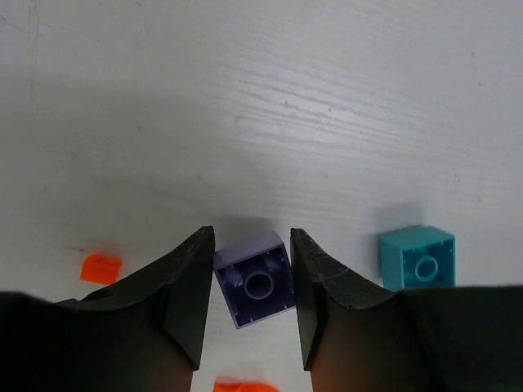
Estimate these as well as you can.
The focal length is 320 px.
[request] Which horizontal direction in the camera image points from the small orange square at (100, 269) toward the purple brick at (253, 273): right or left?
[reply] right
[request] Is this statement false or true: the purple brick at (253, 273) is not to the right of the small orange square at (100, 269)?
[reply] false
